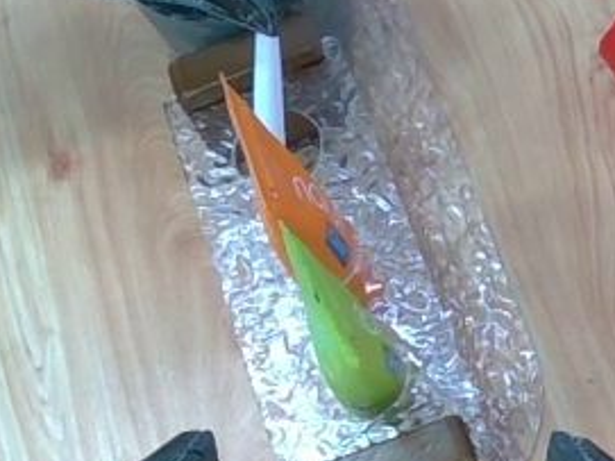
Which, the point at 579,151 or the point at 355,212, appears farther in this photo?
the point at 579,151

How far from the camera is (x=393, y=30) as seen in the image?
476 millimetres

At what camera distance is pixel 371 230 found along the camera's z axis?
1.220 ft

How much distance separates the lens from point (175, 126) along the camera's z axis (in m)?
0.434

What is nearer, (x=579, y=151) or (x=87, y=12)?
(x=579, y=151)

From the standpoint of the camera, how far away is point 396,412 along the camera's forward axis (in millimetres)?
341

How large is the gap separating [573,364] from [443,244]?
0.078m

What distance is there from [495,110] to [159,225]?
0.165m

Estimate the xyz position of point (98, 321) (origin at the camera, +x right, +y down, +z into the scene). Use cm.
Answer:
(-9.5, 4.3, 45.7)

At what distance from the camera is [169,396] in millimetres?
437

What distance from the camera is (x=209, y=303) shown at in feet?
1.472

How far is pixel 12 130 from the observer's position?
50.1 centimetres

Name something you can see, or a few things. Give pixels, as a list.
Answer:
- tray (464, 350)

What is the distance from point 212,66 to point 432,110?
0.377ft

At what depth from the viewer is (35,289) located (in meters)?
0.468

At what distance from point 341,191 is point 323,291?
9.4cm

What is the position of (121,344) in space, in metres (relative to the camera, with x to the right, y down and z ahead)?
(-0.084, 0.053, 0.451)

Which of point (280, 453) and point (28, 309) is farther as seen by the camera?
point (28, 309)
